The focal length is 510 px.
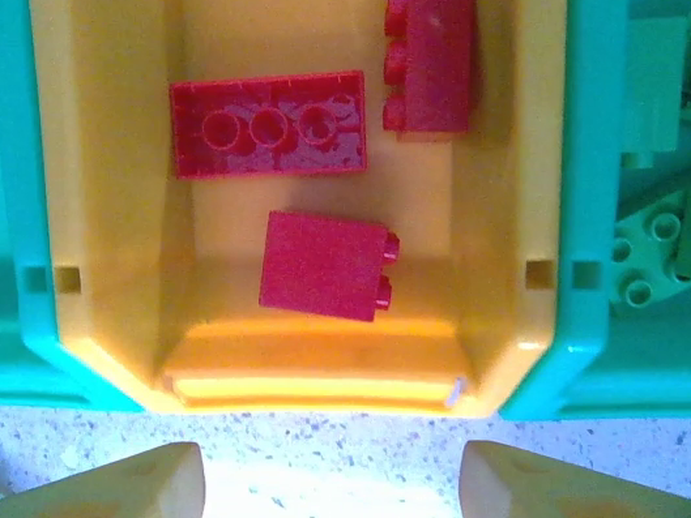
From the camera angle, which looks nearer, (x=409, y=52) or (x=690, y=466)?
(x=409, y=52)

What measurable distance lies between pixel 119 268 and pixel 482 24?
0.12 metres

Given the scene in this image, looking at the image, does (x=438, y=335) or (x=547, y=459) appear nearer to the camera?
(x=547, y=459)

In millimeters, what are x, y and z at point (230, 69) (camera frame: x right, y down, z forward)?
(-42, -69, 186)

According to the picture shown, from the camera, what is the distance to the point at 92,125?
0.408 feet

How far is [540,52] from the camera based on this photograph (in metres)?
0.11

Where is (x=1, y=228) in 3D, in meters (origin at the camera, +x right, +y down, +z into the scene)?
(-0.140, -0.012, 0.201)

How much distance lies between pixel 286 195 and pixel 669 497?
0.495 ft

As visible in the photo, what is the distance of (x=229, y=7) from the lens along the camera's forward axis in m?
0.18

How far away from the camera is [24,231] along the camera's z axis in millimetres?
122

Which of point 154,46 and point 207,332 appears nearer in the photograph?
point 154,46

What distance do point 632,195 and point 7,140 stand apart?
0.19 metres

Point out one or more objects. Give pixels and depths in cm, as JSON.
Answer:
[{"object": "orange-yellow bin", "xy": [112, 155], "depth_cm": 13.4}]

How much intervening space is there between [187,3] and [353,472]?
19.4cm

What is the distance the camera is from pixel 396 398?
0.540ft

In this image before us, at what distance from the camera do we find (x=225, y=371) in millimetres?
161

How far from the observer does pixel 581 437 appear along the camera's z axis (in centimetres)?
20.6

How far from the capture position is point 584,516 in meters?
0.07
